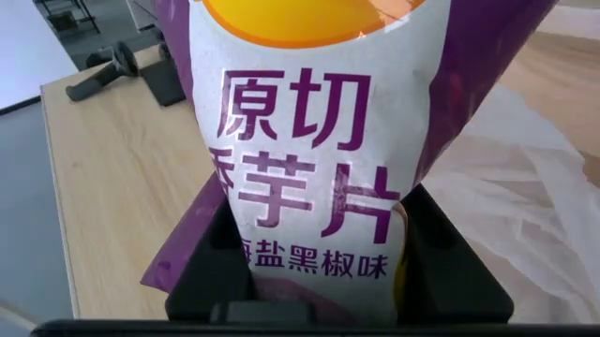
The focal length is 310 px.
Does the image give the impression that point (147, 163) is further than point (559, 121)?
Yes

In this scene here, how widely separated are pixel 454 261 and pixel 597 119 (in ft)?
1.194

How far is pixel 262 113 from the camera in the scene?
0.067 meters

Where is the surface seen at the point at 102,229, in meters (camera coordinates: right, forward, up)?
(-0.234, 0.367, -0.073)

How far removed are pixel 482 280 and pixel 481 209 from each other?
204 mm

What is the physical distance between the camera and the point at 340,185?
0.066 meters

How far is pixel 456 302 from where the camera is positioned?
65 millimetres

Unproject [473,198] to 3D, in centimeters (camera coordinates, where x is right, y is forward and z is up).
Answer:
(14.2, 24.6, -2.4)

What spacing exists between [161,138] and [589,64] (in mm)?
551

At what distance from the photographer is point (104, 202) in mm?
403

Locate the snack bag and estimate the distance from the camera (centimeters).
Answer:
(309, 159), 6.6 centimeters

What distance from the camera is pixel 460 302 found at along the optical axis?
65 millimetres

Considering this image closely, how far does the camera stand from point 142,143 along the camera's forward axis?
49.8cm

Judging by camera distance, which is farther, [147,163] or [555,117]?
[147,163]

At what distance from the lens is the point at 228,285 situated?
0.235 feet

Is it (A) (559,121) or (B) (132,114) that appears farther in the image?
(B) (132,114)

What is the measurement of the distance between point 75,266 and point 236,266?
0.351 meters

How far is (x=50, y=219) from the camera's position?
5.624ft
